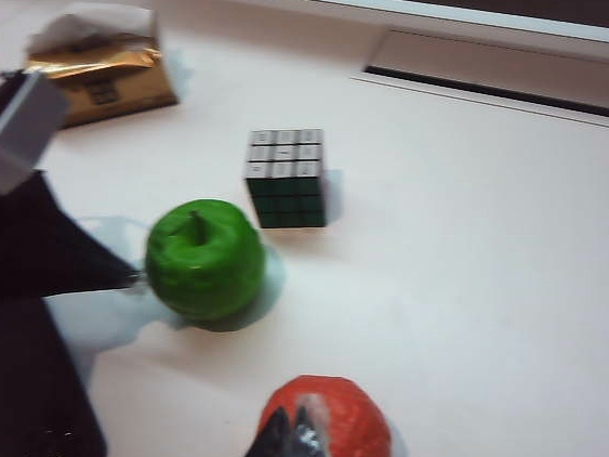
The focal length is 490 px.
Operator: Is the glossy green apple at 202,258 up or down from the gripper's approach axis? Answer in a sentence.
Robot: The gripper should go down.
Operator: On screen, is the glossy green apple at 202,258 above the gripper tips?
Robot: Yep.
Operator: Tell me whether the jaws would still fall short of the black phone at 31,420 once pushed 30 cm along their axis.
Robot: nope
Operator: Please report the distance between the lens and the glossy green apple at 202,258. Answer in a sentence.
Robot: I'd estimate 30.8 cm.
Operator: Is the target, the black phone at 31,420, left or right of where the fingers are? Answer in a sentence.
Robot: I'm going with left.
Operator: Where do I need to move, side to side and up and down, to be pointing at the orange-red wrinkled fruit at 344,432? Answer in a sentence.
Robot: It needs 0.9 cm right and 12.5 cm down.
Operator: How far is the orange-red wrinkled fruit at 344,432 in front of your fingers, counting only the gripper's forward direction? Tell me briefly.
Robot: Around 8.7 cm to go.
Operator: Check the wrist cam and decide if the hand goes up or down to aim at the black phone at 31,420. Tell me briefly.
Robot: Should be down.
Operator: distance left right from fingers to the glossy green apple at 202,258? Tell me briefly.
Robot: From here, 8.0 cm left.
